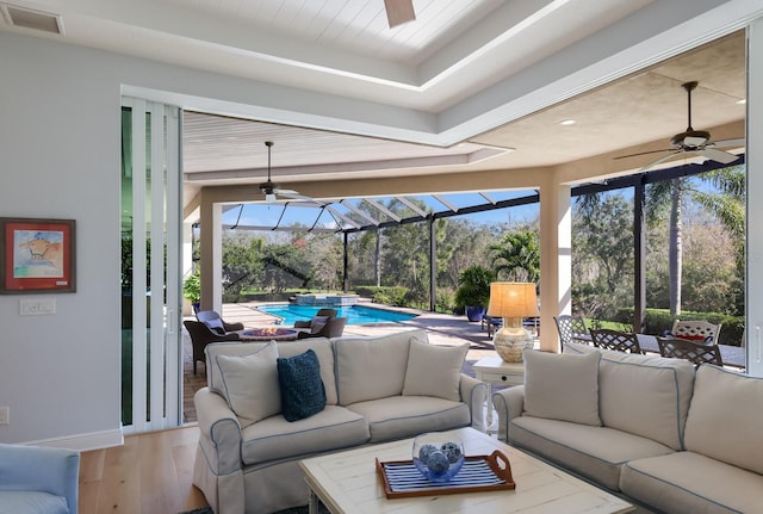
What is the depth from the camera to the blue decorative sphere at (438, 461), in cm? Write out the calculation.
Edges: (437, 449), (437, 476)
Actual span parallel to the image plane ≈ 11.7 cm
Span in pixels = 476 - 449 = 27 px
Focal length ≈ 490 px
Depth = focal length * actual span / span in pixels = 490 * 11.7 / 27 = 212.3 cm
